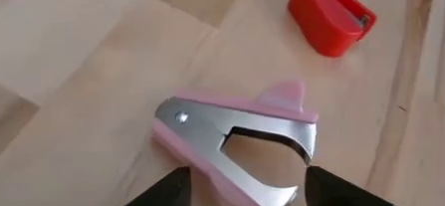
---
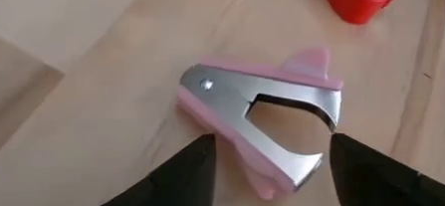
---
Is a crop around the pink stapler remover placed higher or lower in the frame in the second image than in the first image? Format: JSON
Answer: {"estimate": "higher"}
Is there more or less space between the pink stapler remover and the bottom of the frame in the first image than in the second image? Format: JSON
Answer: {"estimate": "less"}
